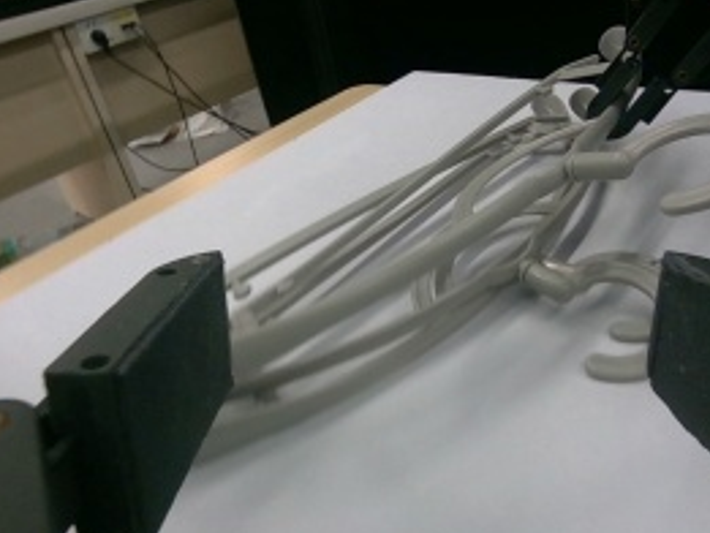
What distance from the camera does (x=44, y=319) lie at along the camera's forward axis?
39.3cm

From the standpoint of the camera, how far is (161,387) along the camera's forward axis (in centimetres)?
7.7

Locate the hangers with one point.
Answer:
(455, 232)

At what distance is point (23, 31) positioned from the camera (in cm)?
138.5

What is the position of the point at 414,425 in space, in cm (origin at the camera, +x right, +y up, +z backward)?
(2.7, -7.0, -26.2)

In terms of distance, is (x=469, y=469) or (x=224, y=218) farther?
(x=224, y=218)

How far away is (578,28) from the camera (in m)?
0.983

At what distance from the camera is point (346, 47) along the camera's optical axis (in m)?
1.459

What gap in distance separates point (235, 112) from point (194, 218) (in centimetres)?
161.2

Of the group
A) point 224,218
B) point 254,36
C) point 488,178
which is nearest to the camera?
point 488,178

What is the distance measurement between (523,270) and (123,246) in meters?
0.305

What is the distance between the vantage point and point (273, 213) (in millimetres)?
457

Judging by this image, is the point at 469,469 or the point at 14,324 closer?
the point at 469,469

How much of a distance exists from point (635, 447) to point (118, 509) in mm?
215

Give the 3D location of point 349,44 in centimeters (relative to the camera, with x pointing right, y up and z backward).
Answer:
(-1.3, 55.4, -145.6)

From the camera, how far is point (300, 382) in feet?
0.971

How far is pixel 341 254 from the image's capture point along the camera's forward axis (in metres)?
0.365

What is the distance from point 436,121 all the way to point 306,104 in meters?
1.123
